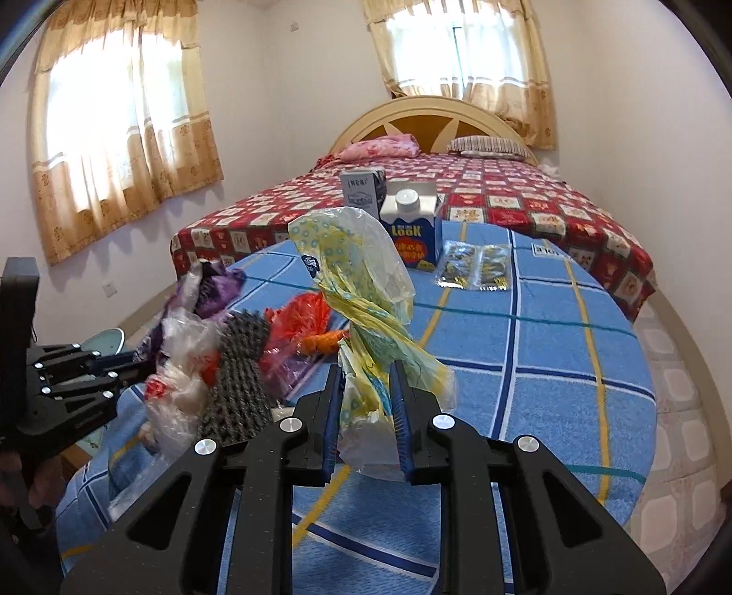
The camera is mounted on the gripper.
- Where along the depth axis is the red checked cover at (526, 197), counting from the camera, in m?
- Its depth is about 0.631 metres.
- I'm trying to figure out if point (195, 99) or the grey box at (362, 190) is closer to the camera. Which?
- The grey box at (362, 190) is in front.
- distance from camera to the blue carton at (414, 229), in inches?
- It's about 13.8 inches away.
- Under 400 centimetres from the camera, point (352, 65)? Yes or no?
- yes
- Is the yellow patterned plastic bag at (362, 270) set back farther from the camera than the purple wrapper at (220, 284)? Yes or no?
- no
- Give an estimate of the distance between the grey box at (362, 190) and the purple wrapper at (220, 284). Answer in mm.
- Around 234 millimetres.
